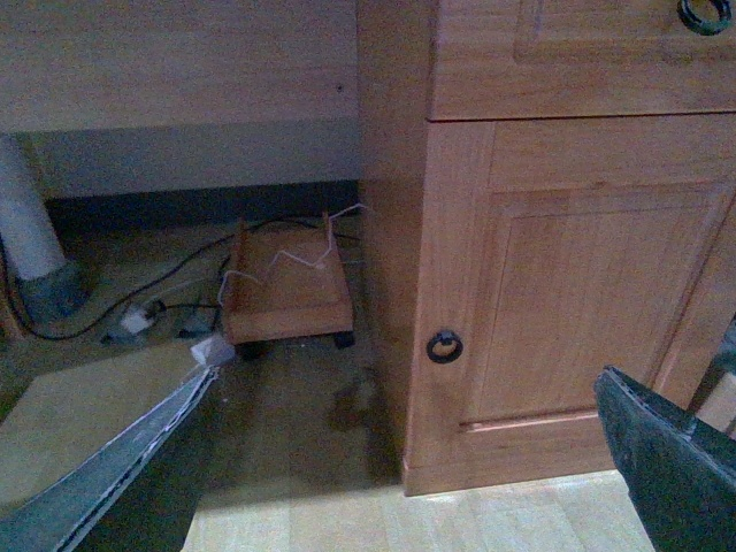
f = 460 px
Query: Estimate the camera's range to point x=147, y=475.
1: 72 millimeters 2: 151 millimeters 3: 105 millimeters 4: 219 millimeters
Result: 1
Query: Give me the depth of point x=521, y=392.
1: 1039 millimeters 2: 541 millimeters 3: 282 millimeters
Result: 2
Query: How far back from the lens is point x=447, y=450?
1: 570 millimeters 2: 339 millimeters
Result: 1
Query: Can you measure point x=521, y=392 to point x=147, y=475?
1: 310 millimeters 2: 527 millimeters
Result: 2
